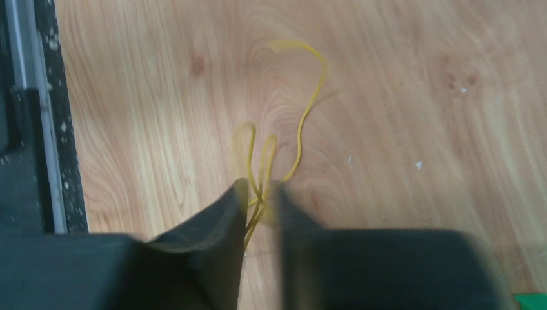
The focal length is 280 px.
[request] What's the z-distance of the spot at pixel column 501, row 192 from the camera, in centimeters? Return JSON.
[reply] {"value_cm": 15.3}
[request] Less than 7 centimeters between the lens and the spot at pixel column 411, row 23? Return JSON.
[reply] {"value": false}
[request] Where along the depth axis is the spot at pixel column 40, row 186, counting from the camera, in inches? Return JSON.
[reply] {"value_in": 8.7}
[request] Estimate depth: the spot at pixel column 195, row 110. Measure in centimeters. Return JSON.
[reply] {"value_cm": 19.9}
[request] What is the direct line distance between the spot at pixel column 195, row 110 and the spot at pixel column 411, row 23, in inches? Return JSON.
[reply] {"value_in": 6.0}
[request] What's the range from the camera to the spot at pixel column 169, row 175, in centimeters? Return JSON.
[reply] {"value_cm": 19.8}
